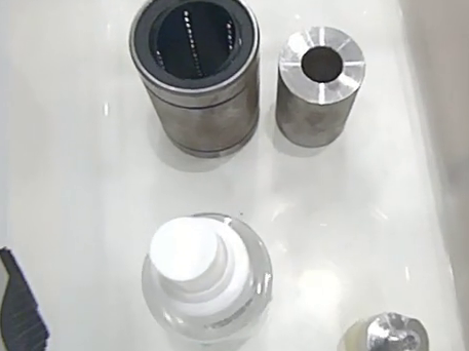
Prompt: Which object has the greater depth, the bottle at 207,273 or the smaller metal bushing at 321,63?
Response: The smaller metal bushing

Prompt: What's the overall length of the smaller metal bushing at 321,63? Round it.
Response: 6 centimetres

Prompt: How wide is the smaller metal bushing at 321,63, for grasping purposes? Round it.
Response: 3 centimetres

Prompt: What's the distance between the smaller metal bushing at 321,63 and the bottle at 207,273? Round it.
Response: 14 centimetres

